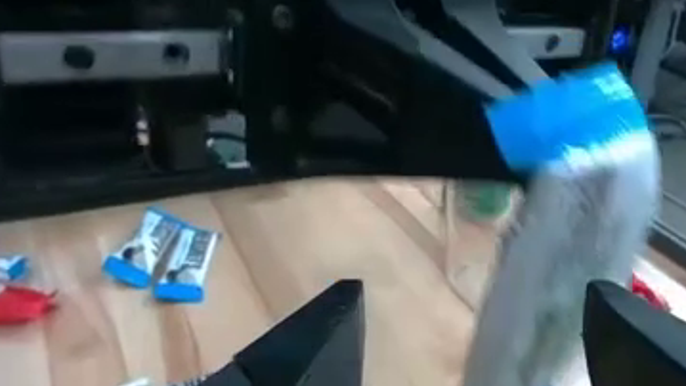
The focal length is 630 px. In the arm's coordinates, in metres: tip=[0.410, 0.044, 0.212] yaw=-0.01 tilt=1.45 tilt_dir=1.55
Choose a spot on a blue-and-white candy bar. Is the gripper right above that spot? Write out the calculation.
Blue-and-white candy bar: pixel (566, 243)
Going straight down, the gripper lands: below the picture
Offset right in the picture: about 0.015 m
Offset up in the picture: about 0.015 m
Picture right, in the arm's axes = (cos(yaw), sin(yaw)) = (cos(-0.01), sin(-0.01)) = (1.000, -0.010)
Picture up, in the arm's axes = (-sin(yaw), cos(yaw)) = (0.010, 1.000)
Move = offset right * picture right + offset up * picture up = 0.015 * (1.000, -0.010) + 0.015 * (0.010, 1.000) = (0.015, 0.015) m
Goal = tip + move = (0.410, 0.044) + (0.015, 0.015) = (0.425, 0.059) m
Distance to move = sqrt(0.015^2 + 0.015^2) = 0.021 m
Lined up (within 0.02 m)? 0.021 >= 0.02, so no
